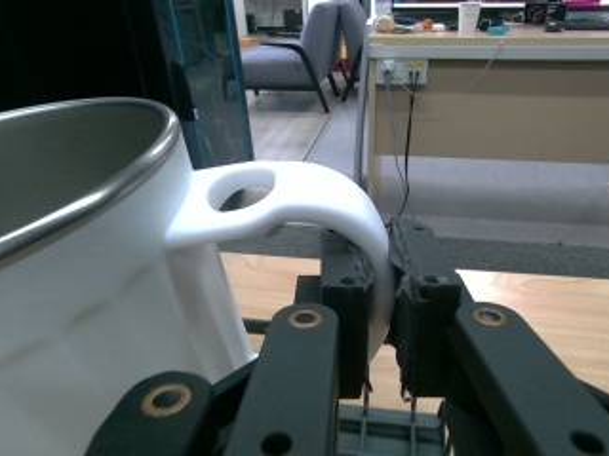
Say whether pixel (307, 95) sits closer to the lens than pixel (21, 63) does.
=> nope
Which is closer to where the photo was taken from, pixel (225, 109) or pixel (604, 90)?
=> pixel (604, 90)
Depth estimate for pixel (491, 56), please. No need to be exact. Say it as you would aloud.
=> one hundred thirty-one centimetres
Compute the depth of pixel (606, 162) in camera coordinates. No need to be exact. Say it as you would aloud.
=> one hundred forty-four centimetres
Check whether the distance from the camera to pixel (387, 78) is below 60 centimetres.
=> nope
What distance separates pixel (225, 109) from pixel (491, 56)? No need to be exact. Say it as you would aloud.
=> one hundred five centimetres
